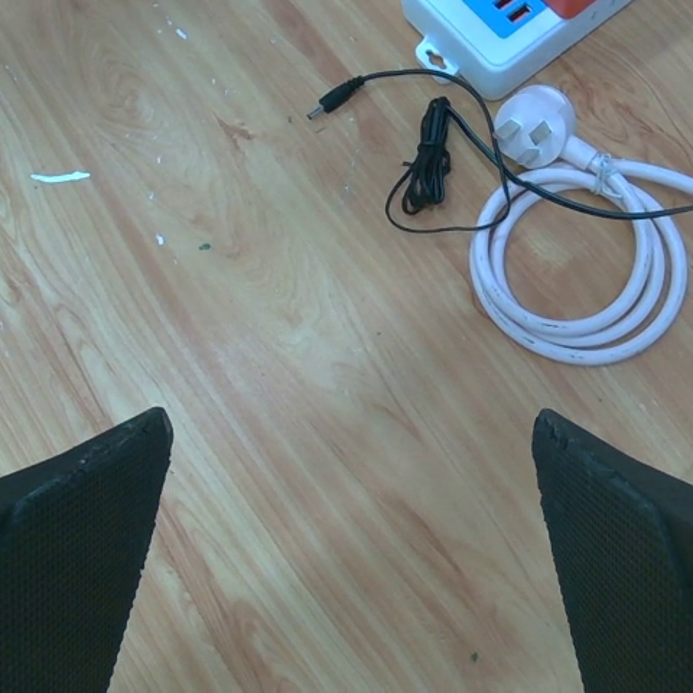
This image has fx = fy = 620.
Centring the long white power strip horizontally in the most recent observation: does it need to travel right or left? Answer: Left
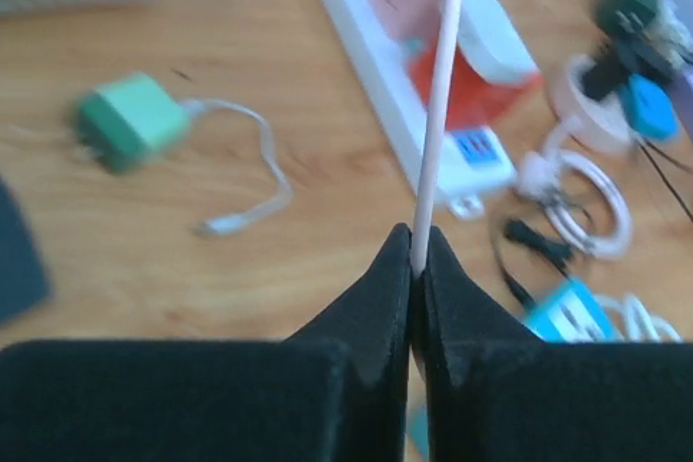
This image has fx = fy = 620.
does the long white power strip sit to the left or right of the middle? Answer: Right
